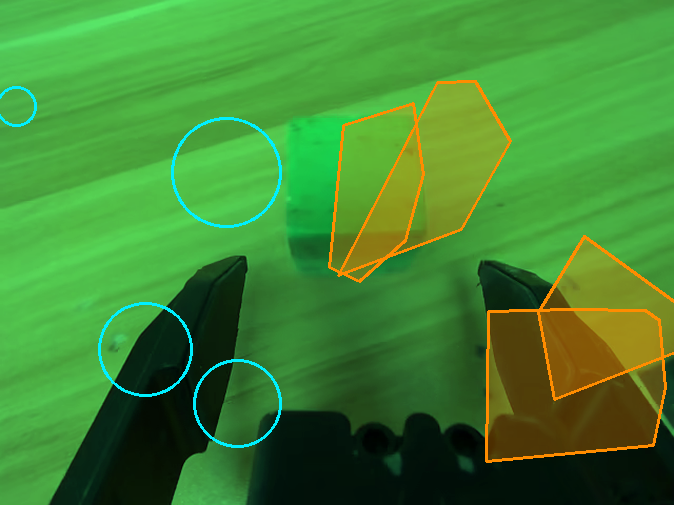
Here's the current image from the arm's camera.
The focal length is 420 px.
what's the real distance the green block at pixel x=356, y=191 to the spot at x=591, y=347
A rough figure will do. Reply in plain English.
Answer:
About 7 cm.
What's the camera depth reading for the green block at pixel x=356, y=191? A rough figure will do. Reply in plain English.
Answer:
Depth: 12 cm.
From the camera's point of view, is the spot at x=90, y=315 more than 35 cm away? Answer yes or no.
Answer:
No
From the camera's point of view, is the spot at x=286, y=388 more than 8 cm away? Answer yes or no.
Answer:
Yes
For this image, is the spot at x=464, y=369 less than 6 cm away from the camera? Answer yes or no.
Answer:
No
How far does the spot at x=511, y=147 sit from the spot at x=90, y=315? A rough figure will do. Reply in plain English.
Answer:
Around 18 cm, point to point.
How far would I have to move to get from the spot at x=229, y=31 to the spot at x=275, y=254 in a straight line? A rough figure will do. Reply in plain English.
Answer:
Close to 12 cm.
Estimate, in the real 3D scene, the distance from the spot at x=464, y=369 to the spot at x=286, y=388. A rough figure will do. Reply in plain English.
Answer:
About 6 cm apart.
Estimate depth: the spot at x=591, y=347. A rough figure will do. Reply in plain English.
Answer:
I'd say 8 cm.
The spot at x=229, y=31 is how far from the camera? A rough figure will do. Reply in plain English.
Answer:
I'd say 20 cm.
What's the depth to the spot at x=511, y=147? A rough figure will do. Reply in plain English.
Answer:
Looks like 17 cm.
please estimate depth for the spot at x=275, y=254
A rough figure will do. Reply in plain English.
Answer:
Somewhere near 16 cm.
